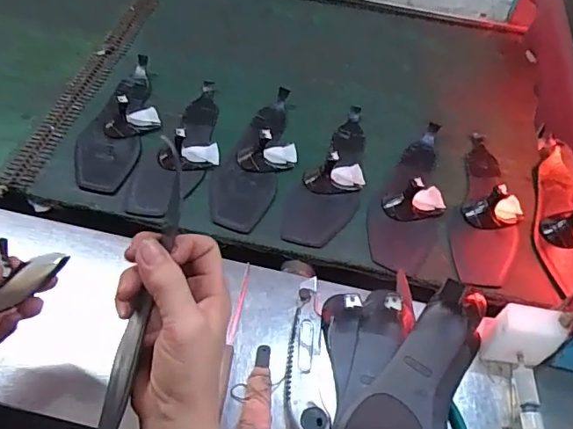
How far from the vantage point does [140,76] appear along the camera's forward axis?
2.511ft

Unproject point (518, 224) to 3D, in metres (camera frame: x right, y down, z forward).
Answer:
(0.292, 0.013, 0.628)

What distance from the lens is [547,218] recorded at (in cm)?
63.5

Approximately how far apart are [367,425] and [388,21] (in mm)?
743

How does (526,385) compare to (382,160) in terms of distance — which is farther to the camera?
(382,160)

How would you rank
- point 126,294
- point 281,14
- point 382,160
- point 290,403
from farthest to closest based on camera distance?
1. point 281,14
2. point 382,160
3. point 290,403
4. point 126,294

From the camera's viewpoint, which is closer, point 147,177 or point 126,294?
point 126,294

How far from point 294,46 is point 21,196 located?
0.481 meters

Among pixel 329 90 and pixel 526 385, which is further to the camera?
pixel 329 90

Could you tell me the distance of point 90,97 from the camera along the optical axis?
0.744 meters

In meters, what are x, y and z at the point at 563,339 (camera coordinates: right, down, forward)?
(0.256, 0.116, 0.461)

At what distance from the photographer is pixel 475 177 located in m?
0.686

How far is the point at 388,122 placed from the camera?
2.463ft

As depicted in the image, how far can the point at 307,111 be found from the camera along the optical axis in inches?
29.21

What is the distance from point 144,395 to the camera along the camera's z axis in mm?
318

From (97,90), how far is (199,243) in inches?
19.54

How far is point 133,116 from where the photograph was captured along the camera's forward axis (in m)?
0.714

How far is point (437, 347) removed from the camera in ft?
1.530

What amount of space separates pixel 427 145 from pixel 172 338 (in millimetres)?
510

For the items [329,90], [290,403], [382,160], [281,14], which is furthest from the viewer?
[281,14]

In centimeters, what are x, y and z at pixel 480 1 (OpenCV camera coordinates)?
(36.7, -40.4, 94.2)

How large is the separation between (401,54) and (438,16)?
0.458 ft

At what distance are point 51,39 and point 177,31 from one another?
0.691 feet
